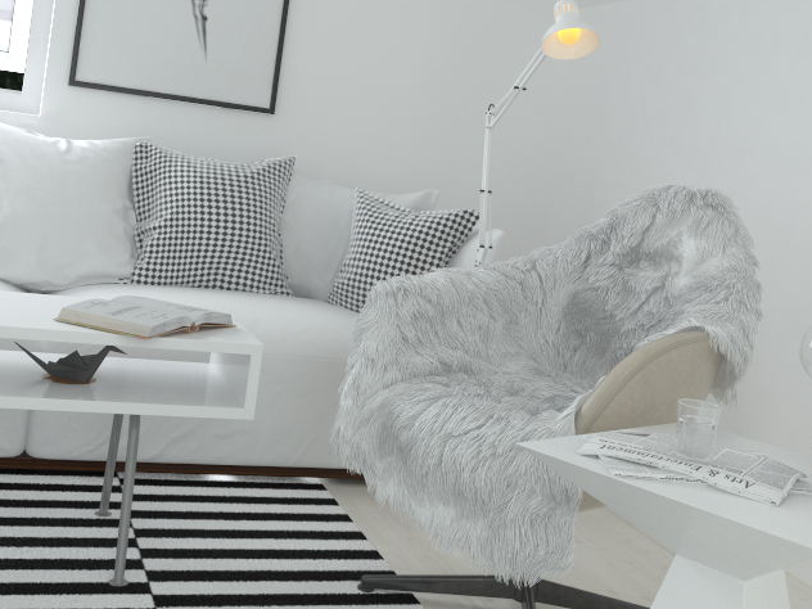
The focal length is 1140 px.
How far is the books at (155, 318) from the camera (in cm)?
245.7
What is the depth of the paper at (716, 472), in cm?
178.8
